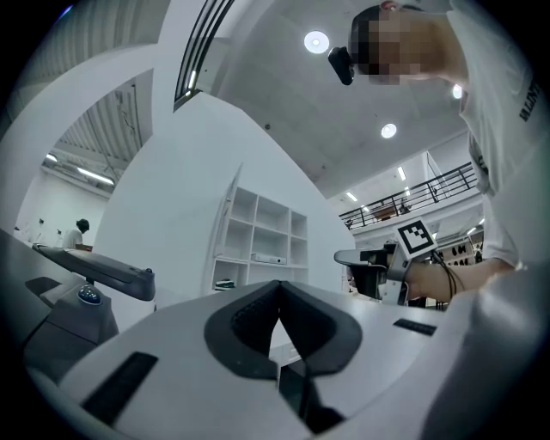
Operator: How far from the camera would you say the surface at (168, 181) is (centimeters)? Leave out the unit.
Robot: 99.6
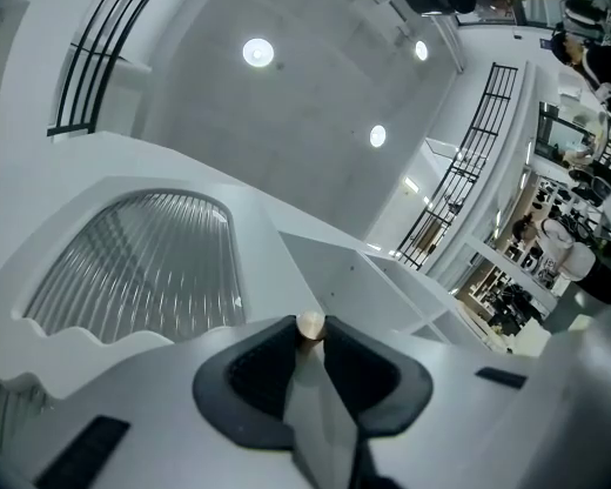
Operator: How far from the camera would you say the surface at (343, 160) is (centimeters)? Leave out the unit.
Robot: 436.2
